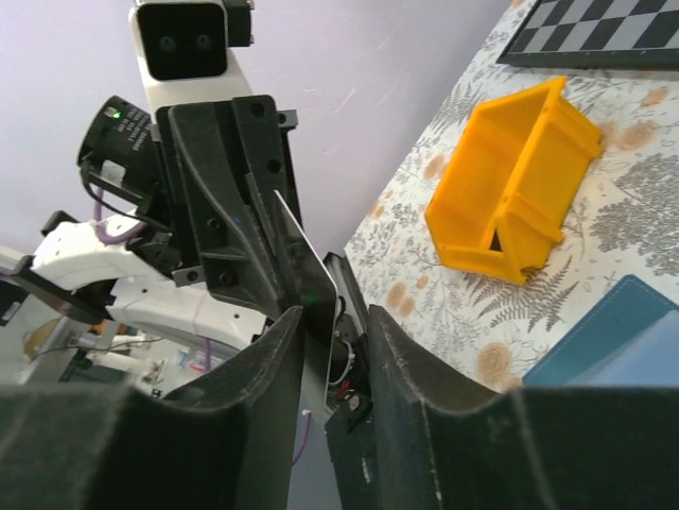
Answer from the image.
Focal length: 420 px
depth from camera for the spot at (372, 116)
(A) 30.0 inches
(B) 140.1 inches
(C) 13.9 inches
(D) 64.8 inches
A
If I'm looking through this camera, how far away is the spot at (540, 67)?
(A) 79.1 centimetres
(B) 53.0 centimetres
B
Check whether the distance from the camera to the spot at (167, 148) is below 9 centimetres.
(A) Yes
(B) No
B
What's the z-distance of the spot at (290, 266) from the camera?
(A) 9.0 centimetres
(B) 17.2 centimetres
B
